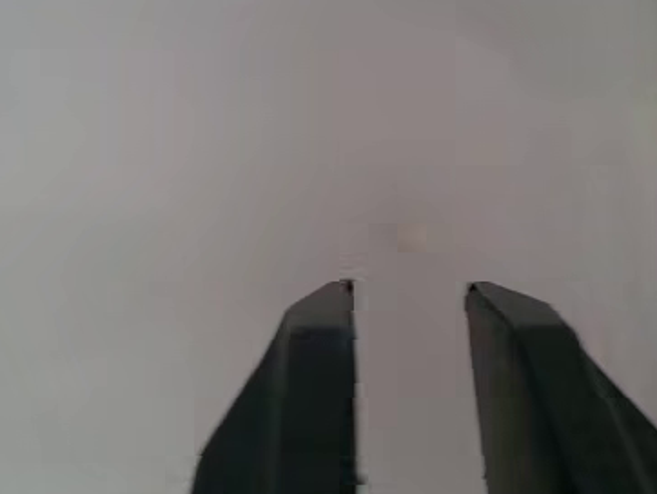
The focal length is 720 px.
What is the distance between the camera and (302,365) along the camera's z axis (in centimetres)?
7.3

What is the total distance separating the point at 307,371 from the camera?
72 millimetres

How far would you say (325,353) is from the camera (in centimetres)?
7.4

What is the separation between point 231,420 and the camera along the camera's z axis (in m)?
0.070

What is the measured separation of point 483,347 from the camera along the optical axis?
9.2 centimetres

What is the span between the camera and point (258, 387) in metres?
0.073

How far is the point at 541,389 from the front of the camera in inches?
2.79
